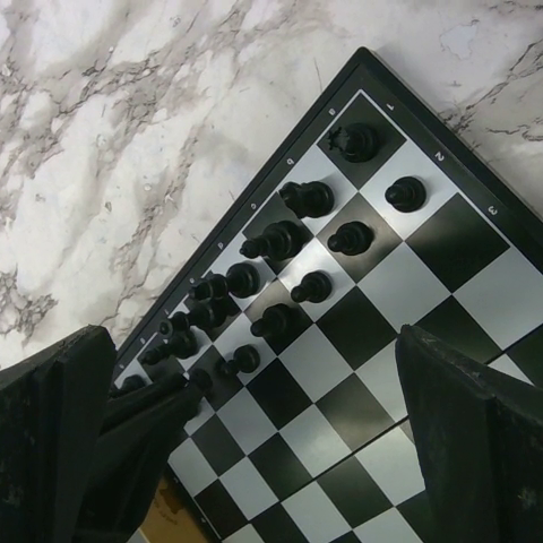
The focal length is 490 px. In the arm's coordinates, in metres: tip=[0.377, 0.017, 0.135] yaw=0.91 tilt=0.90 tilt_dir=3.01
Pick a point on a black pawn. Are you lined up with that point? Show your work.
Black pawn: pixel (352, 240)
Going straight down, the gripper lands at: (375, 289)
Offset right in the picture ~ -0.008 m
Offset up in the picture ~ 0.024 m
Picture right, in the arm's axes = (cos(yaw), sin(yaw)) = (cos(0.91), sin(0.91)) = (0.614, 0.790)
Picture up, in the arm's axes = (-sin(yaw), cos(yaw)) = (-0.790, 0.614)
Move = offset right * picture right + offset up * picture up = -0.008 * (0.614, 0.790) + 0.024 * (-0.790, 0.614) = (-0.024, 0.008) m
New position = tip + move = (0.377, 0.017) + (-0.024, 0.008) = (0.353, 0.025) m
Length of the move = sqrt((-0.024)**2 + 0.008**2) = 0.025 m
Lined up (within 0.02 m)? 0.025 >= 0.02, so no
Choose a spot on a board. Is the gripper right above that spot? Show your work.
Board: pixel (295, 468)
Going straight down, the gripper lands at: (375, 289)
Offset right in the picture ~ -0.046 m
Offset up in the picture ~ -0.107 m
Picture right, in the arm's axes = (cos(yaw), sin(yaw)) = (cos(0.91), sin(0.91)) = (0.614, 0.790)
Picture up, in the arm's axes = (-sin(yaw), cos(yaw)) = (-0.790, 0.614)
Move = offset right * picture right + offset up * picture up = -0.046 * (0.614, 0.790) + (-0.107) * (-0.790, 0.614) = (0.056, -0.102) m
New position = tip + move = (0.377, 0.017) + (0.056, -0.102) = (0.433, -0.085) m
Length of the move = sqrt(0.056**2 + (-0.102)**2) = 0.116 m
Lined up (within 0.02 m)? 0.116 >= 0.02, so no
